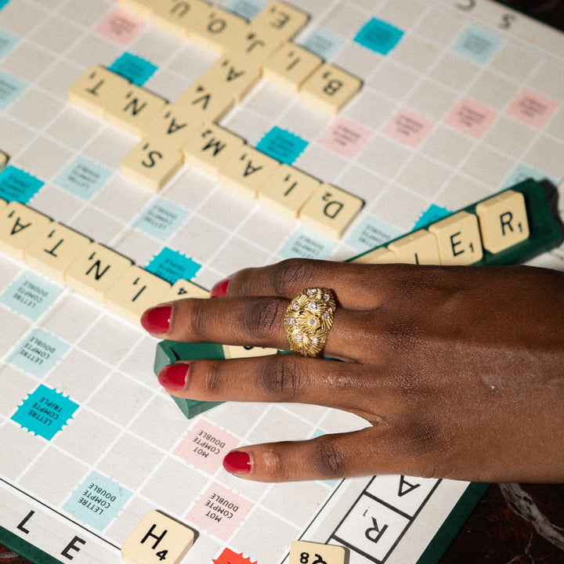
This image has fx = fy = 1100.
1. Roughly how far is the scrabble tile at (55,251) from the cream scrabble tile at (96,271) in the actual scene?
approx. 0.017 metres
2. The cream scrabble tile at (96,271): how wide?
approx. 0.017 metres
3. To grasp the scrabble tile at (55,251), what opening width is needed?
approx. 0.017 metres
